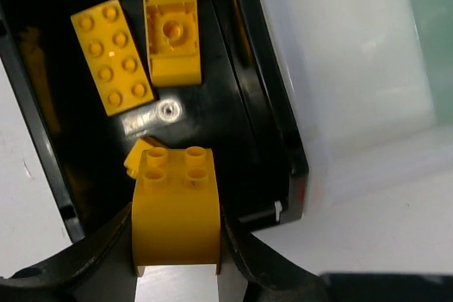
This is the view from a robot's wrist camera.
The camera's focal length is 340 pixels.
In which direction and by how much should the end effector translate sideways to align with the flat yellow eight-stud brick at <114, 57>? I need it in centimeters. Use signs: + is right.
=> -4.3
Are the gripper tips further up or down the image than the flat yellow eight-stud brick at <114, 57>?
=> down
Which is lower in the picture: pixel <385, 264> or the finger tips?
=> pixel <385, 264>
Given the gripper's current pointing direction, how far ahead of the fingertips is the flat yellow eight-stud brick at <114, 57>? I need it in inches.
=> 4.0
